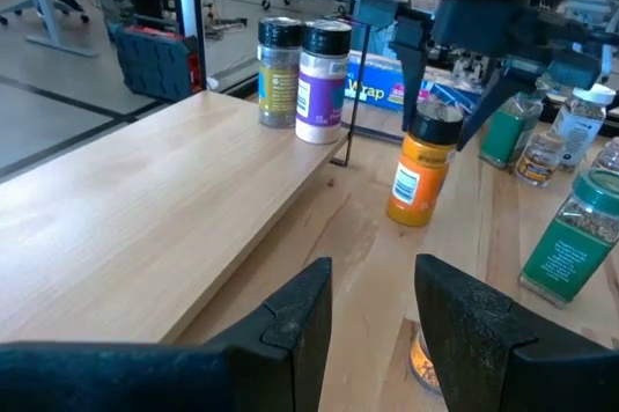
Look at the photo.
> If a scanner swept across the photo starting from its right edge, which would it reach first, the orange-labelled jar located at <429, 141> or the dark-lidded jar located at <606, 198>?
the dark-lidded jar
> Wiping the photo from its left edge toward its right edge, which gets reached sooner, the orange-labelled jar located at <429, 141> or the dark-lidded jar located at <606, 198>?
the orange-labelled jar
